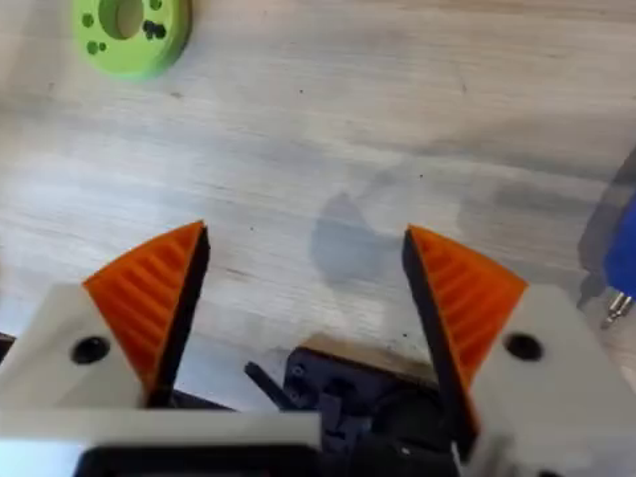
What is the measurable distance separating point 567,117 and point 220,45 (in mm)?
231

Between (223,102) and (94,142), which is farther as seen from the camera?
(94,142)

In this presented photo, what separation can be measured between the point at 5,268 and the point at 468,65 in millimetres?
418

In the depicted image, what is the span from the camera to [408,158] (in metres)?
0.32

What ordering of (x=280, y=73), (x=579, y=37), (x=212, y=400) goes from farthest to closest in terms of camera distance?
(x=212, y=400), (x=280, y=73), (x=579, y=37)

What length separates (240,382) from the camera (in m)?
0.39

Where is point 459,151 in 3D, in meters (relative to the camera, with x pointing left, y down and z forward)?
(-0.090, -0.056, 0.313)

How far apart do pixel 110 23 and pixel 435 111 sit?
24.3cm

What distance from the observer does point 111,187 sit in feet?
1.26

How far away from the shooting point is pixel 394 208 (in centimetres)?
33.1

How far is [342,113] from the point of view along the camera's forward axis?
327mm

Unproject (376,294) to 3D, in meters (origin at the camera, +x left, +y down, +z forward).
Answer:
(-0.041, 0.040, 0.345)

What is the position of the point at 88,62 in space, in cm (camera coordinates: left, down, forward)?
(18.0, -13.8, 36.9)

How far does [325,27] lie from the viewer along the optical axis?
0.32m

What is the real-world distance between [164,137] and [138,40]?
7.0 cm

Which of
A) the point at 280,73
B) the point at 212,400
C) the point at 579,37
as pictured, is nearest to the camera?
the point at 579,37

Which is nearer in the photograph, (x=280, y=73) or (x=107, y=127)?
(x=280, y=73)

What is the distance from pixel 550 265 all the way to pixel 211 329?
0.25 m

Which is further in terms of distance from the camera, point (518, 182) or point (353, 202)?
point (353, 202)

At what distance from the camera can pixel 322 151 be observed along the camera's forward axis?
0.34m

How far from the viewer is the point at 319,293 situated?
355mm

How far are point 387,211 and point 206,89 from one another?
158 mm

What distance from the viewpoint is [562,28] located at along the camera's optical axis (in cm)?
28.7
